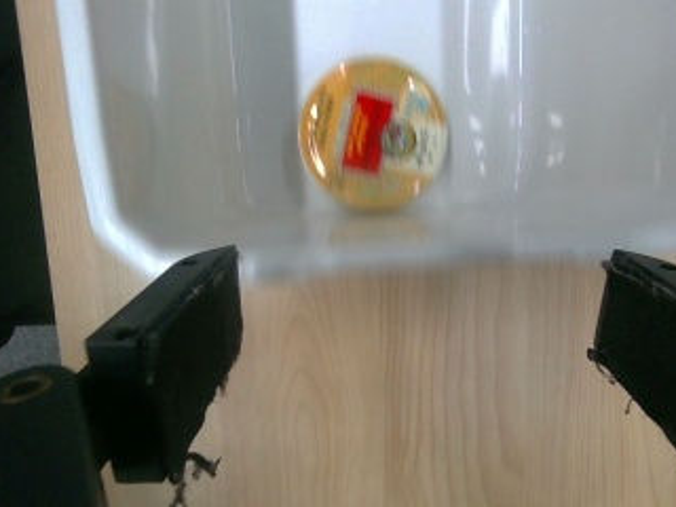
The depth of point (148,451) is 0.070 meters.
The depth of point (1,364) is 0.893 meters.
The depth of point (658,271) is 0.078 meters.
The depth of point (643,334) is 0.080 meters.
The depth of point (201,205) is 0.244 meters.
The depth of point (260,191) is 0.244 meters.
